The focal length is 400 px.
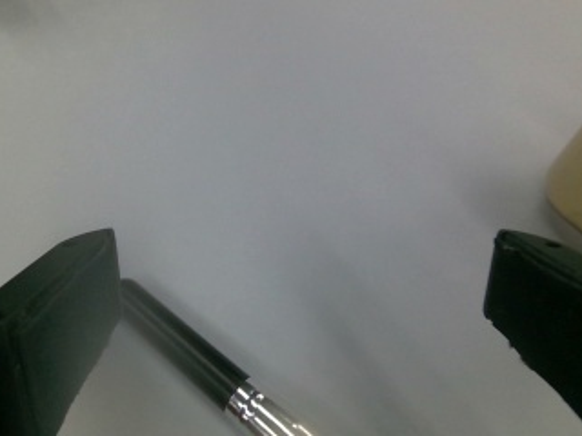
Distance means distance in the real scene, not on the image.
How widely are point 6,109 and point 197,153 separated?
0.499 ft

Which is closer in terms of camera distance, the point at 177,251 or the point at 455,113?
the point at 177,251

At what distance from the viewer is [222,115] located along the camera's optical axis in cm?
24.6

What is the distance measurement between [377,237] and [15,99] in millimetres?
266

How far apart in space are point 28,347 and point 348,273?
0.15 meters

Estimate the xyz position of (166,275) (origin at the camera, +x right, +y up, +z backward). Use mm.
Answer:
(-62, -29, -194)

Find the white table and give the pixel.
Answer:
(291, 137)

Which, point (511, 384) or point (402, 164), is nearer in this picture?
point (511, 384)

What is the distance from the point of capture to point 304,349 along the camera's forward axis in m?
0.17

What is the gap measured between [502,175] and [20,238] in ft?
0.86

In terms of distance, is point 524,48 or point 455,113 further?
point 524,48

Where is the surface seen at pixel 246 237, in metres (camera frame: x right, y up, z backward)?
(-0.023, -0.010, -0.202)

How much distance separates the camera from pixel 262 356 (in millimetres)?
173

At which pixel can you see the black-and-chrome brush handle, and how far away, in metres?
(200,364), 0.158 metres

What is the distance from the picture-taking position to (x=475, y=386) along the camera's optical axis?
163 mm

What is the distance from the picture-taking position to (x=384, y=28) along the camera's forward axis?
27.8 centimetres

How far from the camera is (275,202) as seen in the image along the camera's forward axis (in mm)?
212

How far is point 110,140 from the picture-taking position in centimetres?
24.2

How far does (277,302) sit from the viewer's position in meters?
0.18
